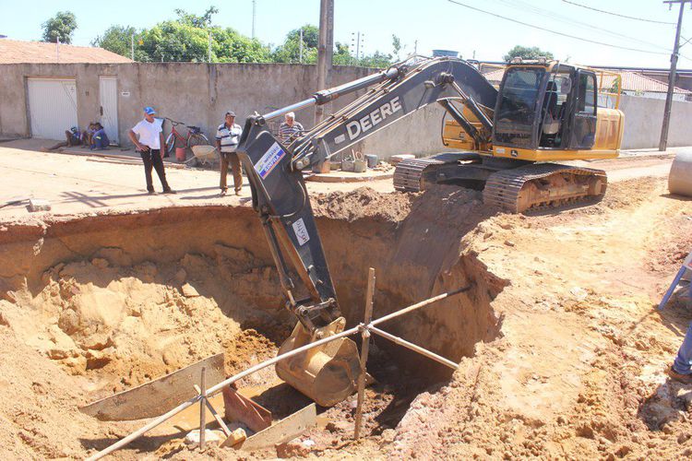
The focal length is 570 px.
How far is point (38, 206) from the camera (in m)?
8.258
